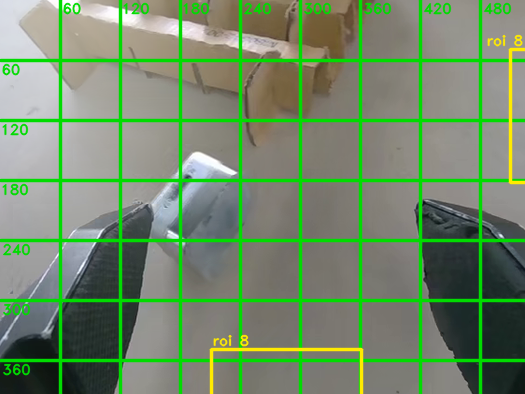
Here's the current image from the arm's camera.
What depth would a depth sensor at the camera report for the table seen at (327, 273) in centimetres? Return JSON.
{"value_cm": 14.8}
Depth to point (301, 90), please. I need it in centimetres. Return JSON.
{"value_cm": 18.5}
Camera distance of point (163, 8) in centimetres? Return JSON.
{"value_cm": 21.9}
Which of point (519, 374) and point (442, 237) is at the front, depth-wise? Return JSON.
{"value": "point (519, 374)"}
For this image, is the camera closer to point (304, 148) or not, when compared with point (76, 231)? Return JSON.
{"value": false}
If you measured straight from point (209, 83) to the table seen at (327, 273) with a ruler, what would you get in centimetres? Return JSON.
{"value_cm": 12.2}
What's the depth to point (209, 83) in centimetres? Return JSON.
{"value_cm": 20.4}
